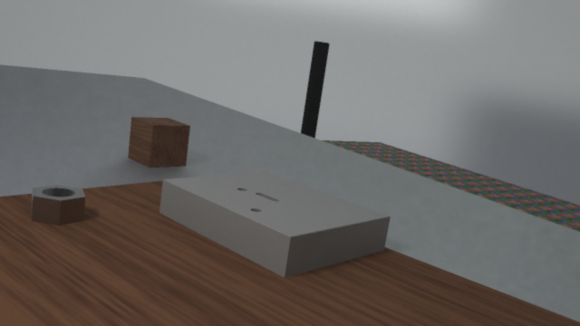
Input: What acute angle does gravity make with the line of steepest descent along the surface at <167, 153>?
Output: about 0 degrees
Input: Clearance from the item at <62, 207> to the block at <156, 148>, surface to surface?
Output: about 20cm
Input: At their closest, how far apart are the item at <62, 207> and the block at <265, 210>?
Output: about 7cm
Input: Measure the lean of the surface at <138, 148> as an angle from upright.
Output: about 0 degrees
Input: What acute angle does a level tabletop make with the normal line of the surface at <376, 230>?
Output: about 0 degrees
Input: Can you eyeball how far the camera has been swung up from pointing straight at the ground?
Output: about 79 degrees
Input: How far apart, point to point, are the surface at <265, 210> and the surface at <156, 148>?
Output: about 27cm
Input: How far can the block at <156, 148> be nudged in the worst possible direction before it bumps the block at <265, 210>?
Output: about 15cm
